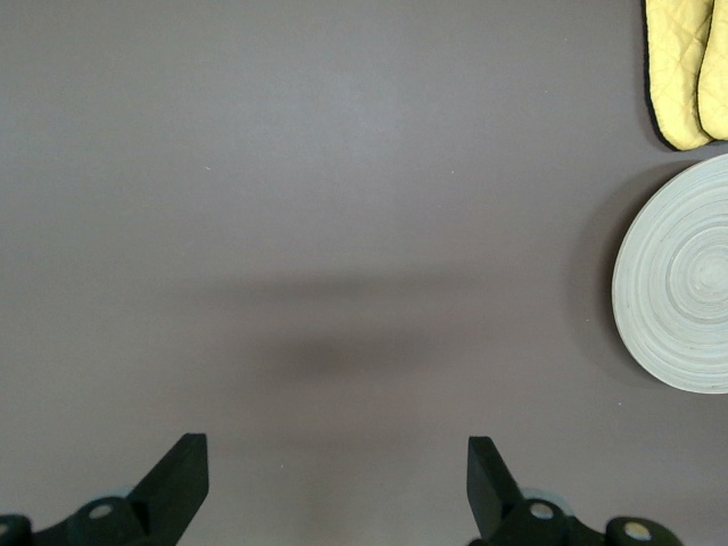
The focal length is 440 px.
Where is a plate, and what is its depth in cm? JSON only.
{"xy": [671, 270], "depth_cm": 53.7}
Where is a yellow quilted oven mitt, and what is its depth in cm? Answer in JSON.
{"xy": [678, 23], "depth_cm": 48.3}
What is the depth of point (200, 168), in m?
0.500
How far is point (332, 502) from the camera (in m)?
0.593
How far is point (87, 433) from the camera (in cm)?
55.6
